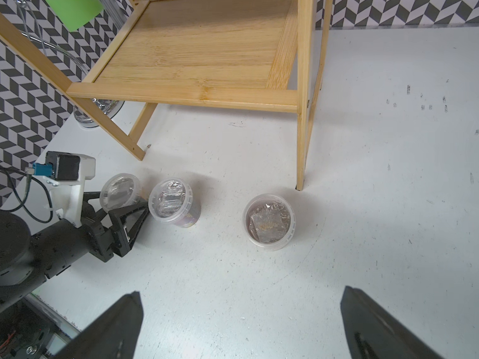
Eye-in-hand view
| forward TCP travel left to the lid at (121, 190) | 23.9 centimetres |
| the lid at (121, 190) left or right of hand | left |
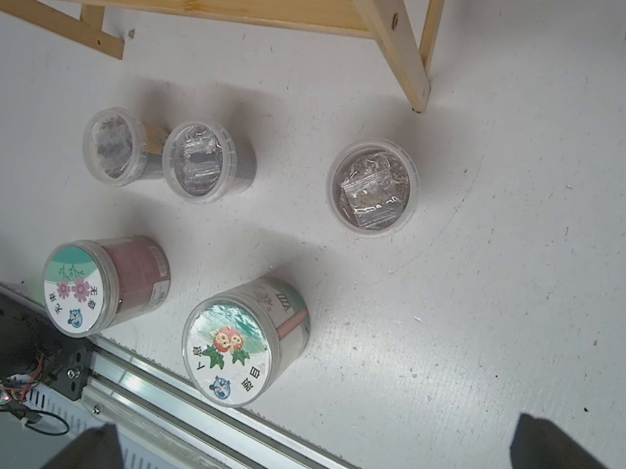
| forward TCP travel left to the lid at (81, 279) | 23.6 centimetres |
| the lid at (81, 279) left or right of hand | left |
